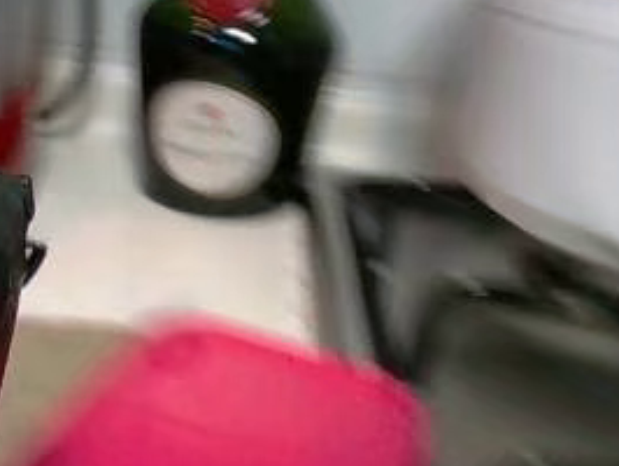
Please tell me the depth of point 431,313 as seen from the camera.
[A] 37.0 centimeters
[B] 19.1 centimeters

A

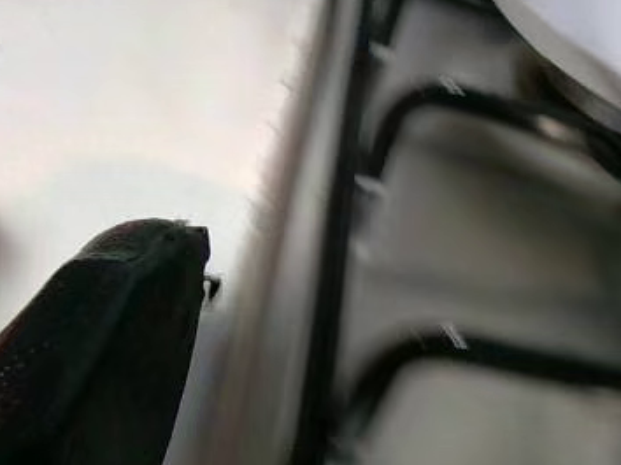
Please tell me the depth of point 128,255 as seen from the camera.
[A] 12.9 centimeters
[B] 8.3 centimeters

B

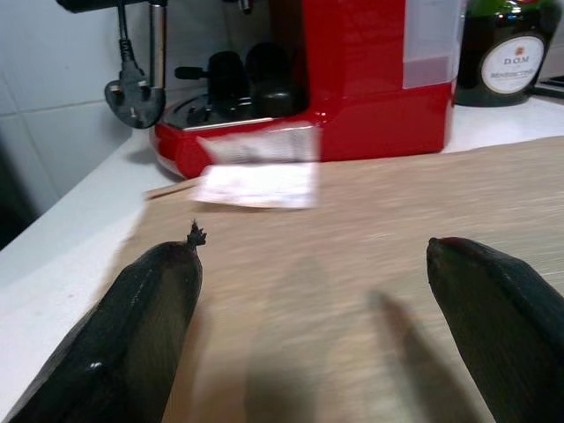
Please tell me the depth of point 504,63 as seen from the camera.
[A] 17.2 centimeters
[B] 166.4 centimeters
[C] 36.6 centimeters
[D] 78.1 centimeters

C

